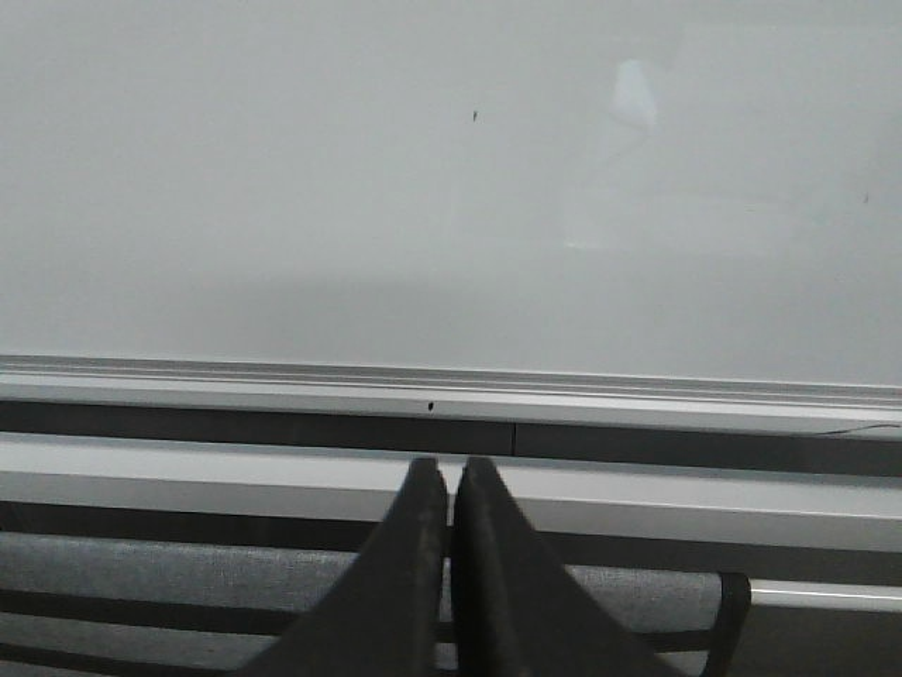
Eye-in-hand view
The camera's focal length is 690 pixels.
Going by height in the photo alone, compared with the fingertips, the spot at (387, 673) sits lower.
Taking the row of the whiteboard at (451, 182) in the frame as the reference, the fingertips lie below it.
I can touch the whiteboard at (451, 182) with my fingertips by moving 0.002 m to the right, 0.035 m up and 0.109 m forward.
